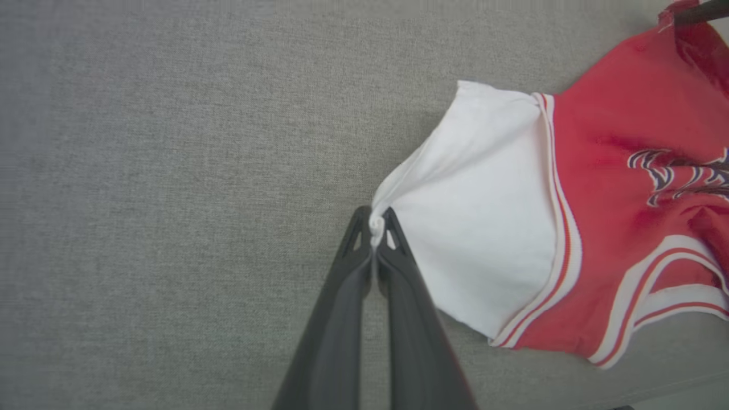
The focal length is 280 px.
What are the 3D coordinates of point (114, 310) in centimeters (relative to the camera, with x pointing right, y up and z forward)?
(-12.8, -5.9, 13.6)

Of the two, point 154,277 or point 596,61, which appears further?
point 596,61

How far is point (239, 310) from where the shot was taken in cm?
14.7

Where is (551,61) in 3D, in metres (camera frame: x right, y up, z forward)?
(0.149, 0.107, 0.217)

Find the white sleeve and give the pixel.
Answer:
(483, 205)

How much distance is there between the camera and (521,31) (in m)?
0.220

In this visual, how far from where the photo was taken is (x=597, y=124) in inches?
7.61

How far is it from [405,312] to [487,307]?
0.375ft

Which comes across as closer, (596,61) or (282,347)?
(282,347)

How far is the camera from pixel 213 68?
16.7cm

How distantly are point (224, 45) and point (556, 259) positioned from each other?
0.233 meters

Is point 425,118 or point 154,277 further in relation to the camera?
point 425,118

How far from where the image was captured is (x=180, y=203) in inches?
5.87

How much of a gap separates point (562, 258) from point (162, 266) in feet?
0.705

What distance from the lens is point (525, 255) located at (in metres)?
0.149

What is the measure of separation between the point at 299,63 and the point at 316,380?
6.94 inches

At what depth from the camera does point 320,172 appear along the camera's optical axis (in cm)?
16.5

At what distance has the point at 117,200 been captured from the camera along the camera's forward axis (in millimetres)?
144
